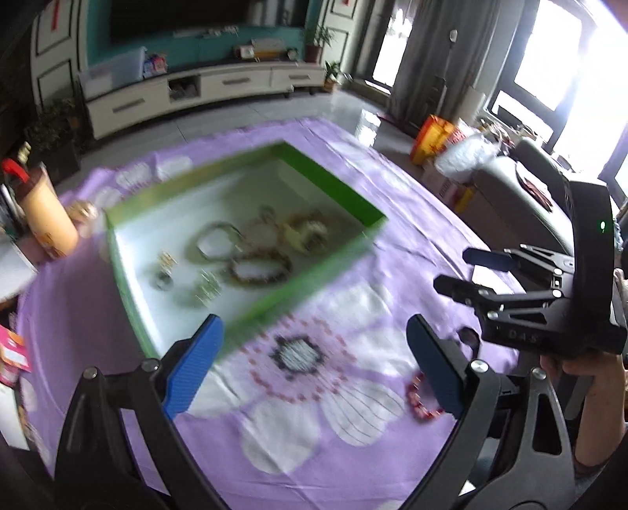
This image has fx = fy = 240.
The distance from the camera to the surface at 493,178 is 0.777 m.
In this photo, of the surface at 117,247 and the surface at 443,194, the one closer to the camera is the surface at 117,247.
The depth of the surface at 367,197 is 0.407 m.
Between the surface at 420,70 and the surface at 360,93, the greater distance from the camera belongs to the surface at 360,93.
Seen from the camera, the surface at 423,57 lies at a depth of 1.513 m.
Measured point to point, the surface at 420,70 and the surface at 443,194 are 1.465 m apart.
